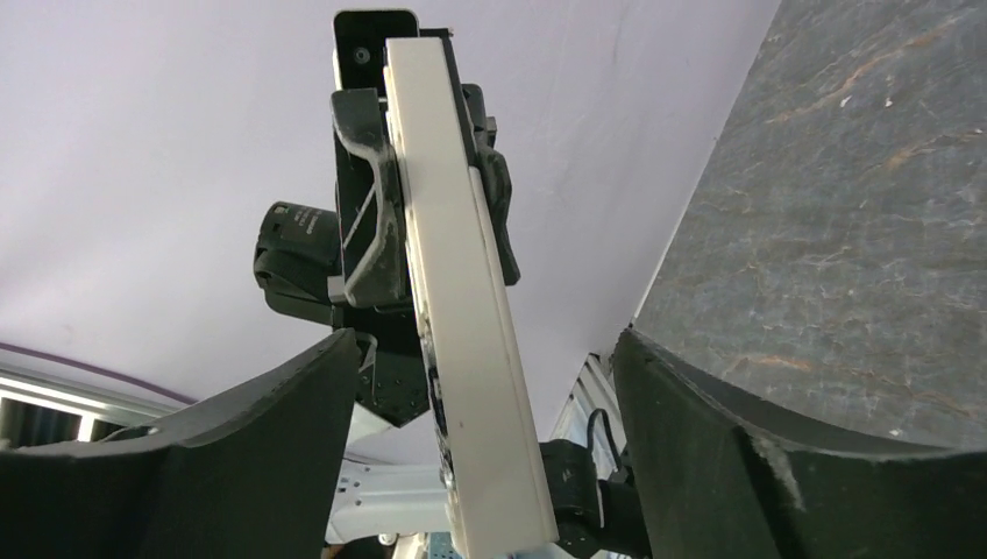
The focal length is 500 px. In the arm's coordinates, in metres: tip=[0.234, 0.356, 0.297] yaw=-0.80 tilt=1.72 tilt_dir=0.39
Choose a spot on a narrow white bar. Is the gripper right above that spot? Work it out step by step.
Narrow white bar: at (502, 517)
Where the gripper would land: right of the image
Gap right in the image ≈ -0.011 m
Gap up in the image ≈ -0.050 m
Image right, in the arm's axes = (cos(yaw), sin(yaw)) = (cos(-0.80), sin(-0.80)) = (0.697, -0.717)
Image up, in the arm's axes = (-sin(yaw), cos(yaw)) = (0.717, 0.697)
Move = gap right * image right + gap up * image up = -0.011 * (0.697, -0.717) + (-0.050) * (0.717, 0.697) = (-0.044, -0.027) m
Goal = tip + move = (0.234, 0.356) + (-0.044, -0.027) = (0.190, 0.329) m
Length of the move = sqrt((-0.044)^2 + (-0.027)^2) = 0.052 m
Lined up (within 0.02 m)? 0.052 >= 0.02, so no
